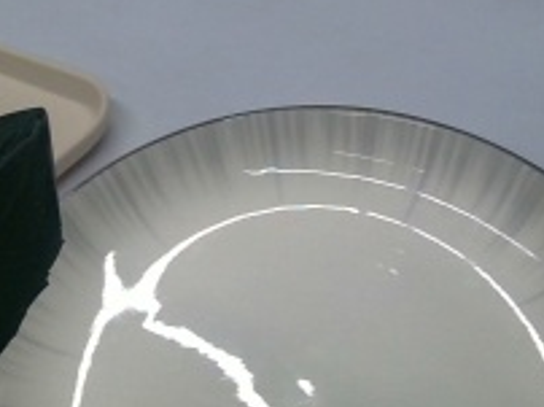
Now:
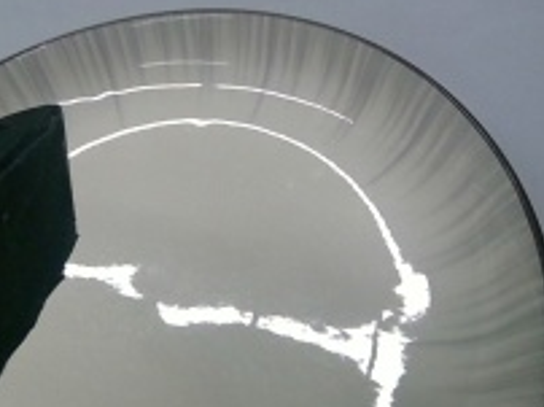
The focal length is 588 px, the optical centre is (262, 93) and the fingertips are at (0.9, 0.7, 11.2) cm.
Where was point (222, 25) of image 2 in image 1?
[386, 126]
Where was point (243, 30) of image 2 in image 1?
[407, 134]
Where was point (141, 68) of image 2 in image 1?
[304, 153]
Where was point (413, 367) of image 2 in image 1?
out of view
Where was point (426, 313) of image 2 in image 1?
out of view
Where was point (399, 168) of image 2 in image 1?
out of view
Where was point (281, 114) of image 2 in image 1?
[435, 218]
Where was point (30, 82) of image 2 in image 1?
[205, 151]
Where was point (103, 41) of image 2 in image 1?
[274, 124]
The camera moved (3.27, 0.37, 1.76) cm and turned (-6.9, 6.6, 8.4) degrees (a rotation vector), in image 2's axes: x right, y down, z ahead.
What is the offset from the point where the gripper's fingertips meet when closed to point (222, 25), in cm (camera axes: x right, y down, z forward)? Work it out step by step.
Match in image 1: (386, 126)
Lens distortion: small
With the camera's turn undone = (386, 126) rotated by (6.9, -6.6, -8.4) degrees = (315, 42)
Parallax in x = 315 − 222 = 93 px
Pixels from centre = 315 − 262 = 53 px
Depth = (focal length × move right − pixels from centre × move ahead) ÷ parallax = (588 × 3.27 − 53 × 1.76) ÷ 93 = (1922.76 − 93.28) ÷ 93 = 1829.48 ÷ 93 = 19.7 cm
Right of the camera = (x − centre x) × depth ÷ focal length = (222 − 262) × 19.7 ÷ 588 = -1.3 cm
Down from the camera = (y − centre y) × depth ÷ focal length = (25 − 93) × 19.7 ÷ 588 = -2.3 cm
From the fingertips = (right, down, depth) − fingertips = (-1.3, -2.3, 19.7) − (0.9, 0.7, 11.2) = (-2.2, -3.0, 8.5) cm
Between the fingers? no
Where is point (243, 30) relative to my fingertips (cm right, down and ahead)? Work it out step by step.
Match in image 1: (407, 134)
Lens distortion: small
With the camera's turn undone = (407, 134) rotated by (6.9, -6.6, -8.4) degrees = (336, 47)
Parallax in x = 336 − 243 = 93 px
Pixels from centre = 336 − 262 = 74 px
Depth = (focal length × move right − pixels from centre × move ahead) ÷ parallax = (588 × 3.27 − 74 × 1.76) ÷ 93 = (1922.76 − 130.24) ÷ 93 = 1792.52 ÷ 93 = 19.3 cm
Right of the camera = (x − centre x) × depth ÷ focal length = (243 − 262) × 19.3 ÷ 588 = -0.6 cm
Down from the camera = (y − centre y) × depth ÷ focal length = (30 − 93) × 19.3 ÷ 588 = -2.1 cm
From the fingertips = (right, down, depth) − fingertips = (-0.6, -2.1, 19.3) − (0.9, 0.7, 11.2) = (-1.5, -2.8, 8.1) cm
Between the fingers? no
